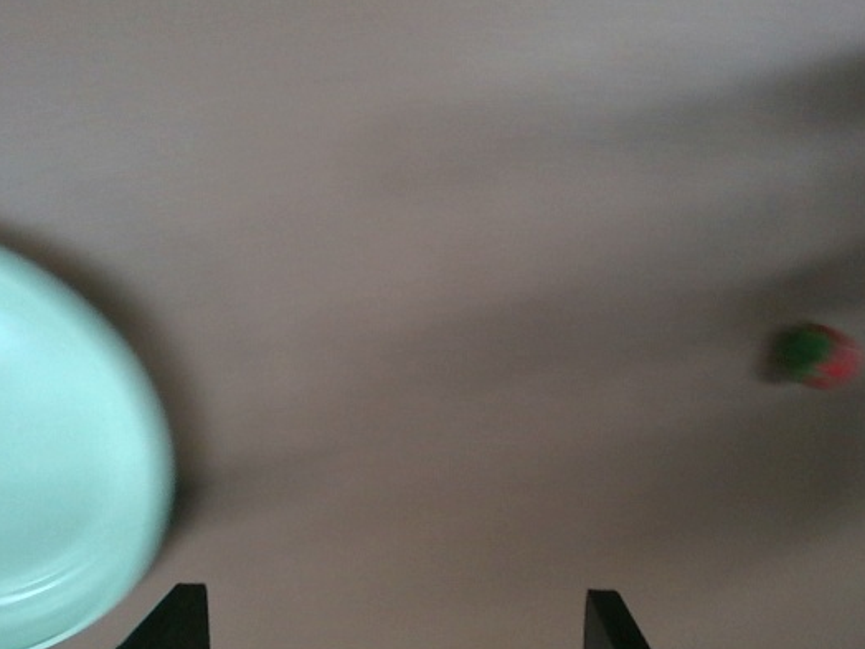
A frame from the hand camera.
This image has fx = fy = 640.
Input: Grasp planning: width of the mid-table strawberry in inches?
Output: It measures about 1.2 in.
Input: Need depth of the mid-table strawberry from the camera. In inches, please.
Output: 12.5 in.
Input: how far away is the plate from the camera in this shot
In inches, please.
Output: 11.1 in.
